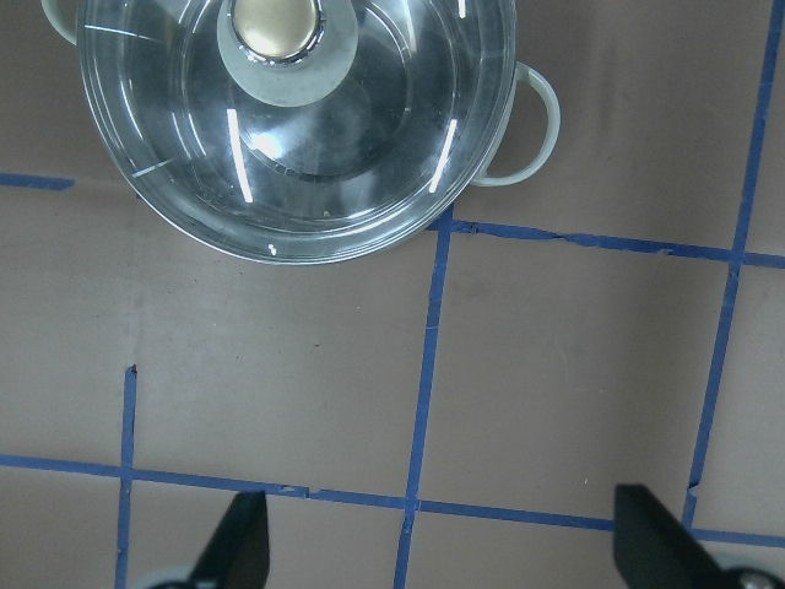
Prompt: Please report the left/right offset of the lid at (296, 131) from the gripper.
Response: Probably 85 mm to the left.

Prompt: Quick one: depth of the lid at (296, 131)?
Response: Roughly 415 mm.

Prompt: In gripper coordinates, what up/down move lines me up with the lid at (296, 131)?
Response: Go 153 mm up.

